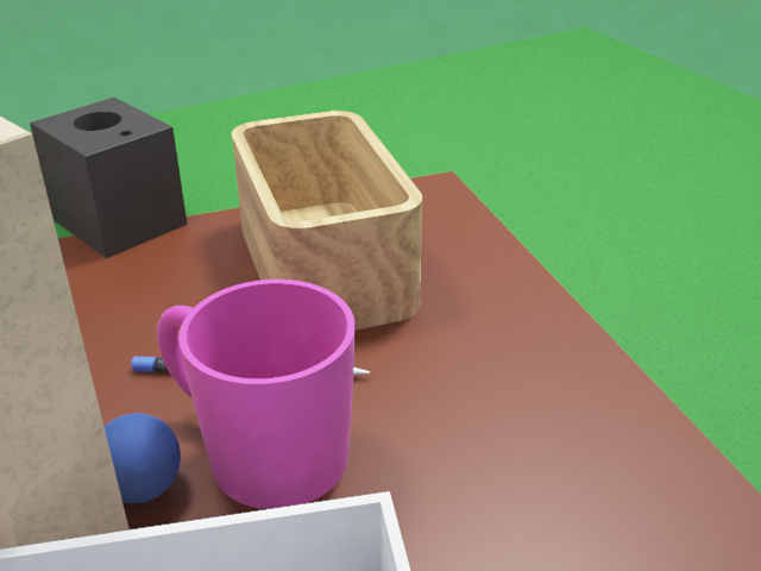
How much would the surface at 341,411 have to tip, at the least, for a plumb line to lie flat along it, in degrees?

4

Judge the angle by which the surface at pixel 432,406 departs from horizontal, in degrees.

0

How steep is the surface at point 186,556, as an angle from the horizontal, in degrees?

90

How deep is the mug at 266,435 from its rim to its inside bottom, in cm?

7.3

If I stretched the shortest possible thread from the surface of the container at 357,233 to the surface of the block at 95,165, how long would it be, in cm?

4.0

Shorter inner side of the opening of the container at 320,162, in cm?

7.2

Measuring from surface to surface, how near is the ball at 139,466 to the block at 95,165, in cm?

19.4

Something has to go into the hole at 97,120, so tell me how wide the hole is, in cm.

3.2

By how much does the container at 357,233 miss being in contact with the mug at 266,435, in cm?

5.7

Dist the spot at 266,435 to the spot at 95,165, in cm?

25.7

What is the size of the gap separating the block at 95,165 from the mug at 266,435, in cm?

16.1

